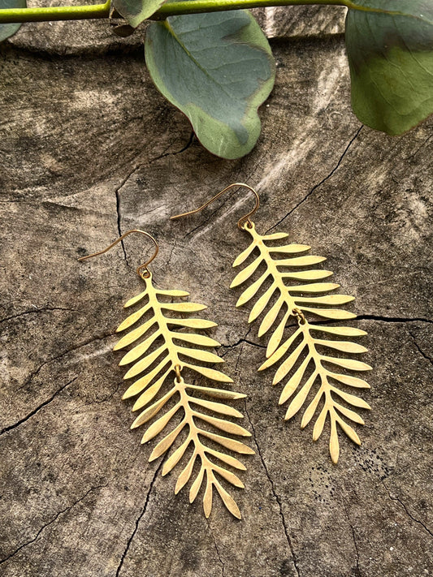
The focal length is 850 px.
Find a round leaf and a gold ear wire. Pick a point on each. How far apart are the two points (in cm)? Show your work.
Round leaf: pixel (214, 75), depth ≈ 20.5 cm
Gold ear wire: pixel (218, 195), depth ≈ 20.8 cm
Offset in the image plane ≈ 2.9 cm
Depth offset = 20.8 - 20.5 = 0.3 cm
Total distance = √(offset in the image plane² + depth offset²) = √(2.9² + 0.3²) = 2.9 cm
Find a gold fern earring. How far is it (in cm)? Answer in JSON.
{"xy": [185, 393], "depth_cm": 19.7}
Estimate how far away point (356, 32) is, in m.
0.188
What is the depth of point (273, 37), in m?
0.214
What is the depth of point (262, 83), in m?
0.207
